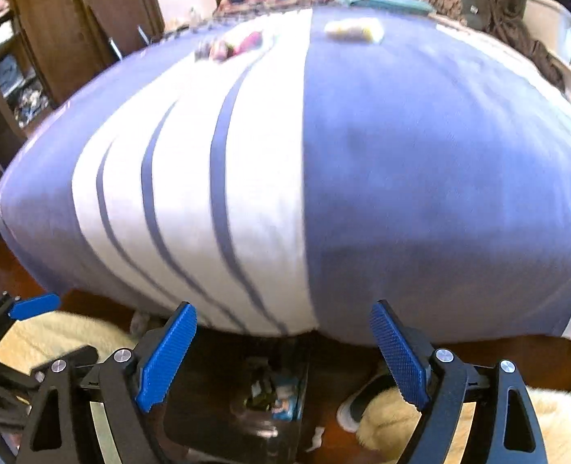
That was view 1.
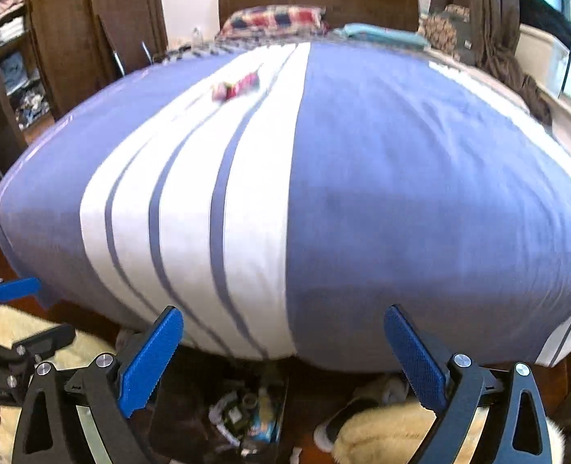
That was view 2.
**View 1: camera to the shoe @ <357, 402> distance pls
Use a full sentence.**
Along the camera's viewing axis, the shoe @ <357, 402> is 40.3 centimeters out.

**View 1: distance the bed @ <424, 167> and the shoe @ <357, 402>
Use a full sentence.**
Measured in 3D, the distance from the bed @ <424, 167> to the shoe @ <357, 402> is 47.8 centimeters.

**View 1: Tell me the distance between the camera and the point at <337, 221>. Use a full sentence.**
The range from the camera to the point at <337, 221> is 12.8 centimeters.

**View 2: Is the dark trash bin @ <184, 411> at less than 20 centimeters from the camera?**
no

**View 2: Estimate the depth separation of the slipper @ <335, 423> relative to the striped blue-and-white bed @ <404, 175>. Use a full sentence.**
Measured from the camera, the slipper @ <335, 423> sits behind the striped blue-and-white bed @ <404, 175> by 24.1 centimeters.

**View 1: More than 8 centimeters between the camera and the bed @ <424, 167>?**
yes

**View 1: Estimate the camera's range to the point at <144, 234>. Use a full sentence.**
The point at <144, 234> sits 15.9 centimeters from the camera.

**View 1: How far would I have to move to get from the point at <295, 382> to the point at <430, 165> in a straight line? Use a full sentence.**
The straight-line distance between the point at <295, 382> and the point at <430, 165> is 48.3 centimeters.

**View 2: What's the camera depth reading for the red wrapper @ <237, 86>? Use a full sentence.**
Measured from the camera, the red wrapper @ <237, 86> is 28.8 centimeters away.

